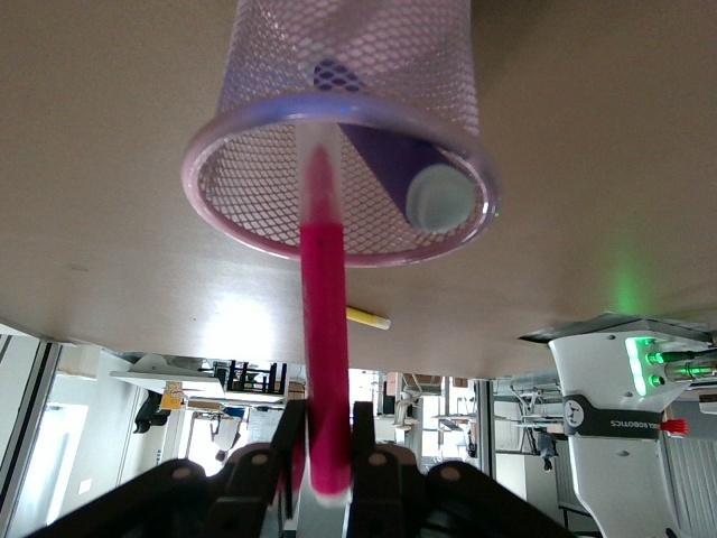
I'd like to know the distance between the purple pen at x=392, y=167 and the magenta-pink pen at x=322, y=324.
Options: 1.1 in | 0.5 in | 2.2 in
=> 2.2 in
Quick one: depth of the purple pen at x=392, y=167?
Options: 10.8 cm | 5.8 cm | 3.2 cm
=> 10.8 cm
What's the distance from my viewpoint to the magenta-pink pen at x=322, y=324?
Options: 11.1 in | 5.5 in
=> 5.5 in
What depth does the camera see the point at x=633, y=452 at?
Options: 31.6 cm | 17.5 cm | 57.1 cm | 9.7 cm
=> 57.1 cm
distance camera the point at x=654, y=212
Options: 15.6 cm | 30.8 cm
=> 30.8 cm
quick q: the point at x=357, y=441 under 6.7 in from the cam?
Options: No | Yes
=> Yes
